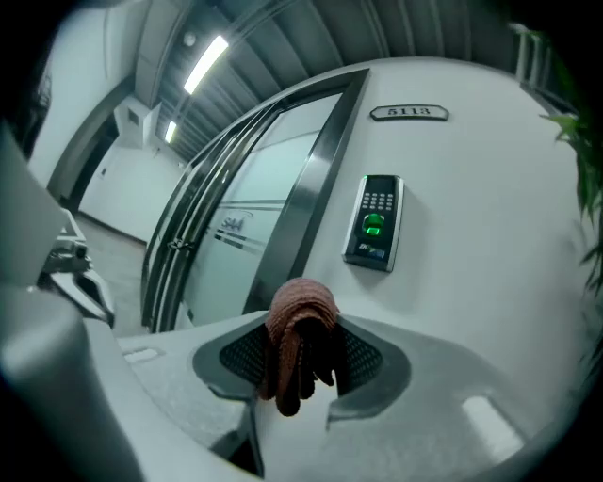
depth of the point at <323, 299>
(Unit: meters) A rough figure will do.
0.09 meters
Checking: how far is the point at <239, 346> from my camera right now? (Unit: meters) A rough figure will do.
0.06 meters
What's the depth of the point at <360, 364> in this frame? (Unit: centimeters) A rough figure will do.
6 centimeters
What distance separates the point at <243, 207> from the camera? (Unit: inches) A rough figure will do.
25 inches
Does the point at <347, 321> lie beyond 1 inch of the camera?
yes
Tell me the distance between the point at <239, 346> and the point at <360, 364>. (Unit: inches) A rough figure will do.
3 inches
